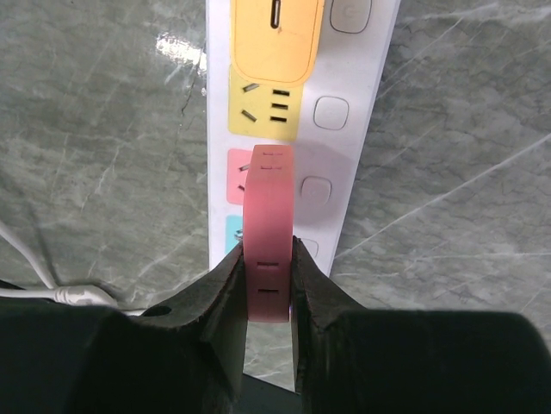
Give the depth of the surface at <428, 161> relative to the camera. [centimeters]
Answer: 19.4 cm
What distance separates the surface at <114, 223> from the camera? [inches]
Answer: 10.0 in
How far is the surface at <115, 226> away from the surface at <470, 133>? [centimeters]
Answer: 24.5 cm
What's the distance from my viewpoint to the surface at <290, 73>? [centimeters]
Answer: 10.9 cm
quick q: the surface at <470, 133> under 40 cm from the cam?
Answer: yes
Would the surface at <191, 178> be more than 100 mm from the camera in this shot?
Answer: yes
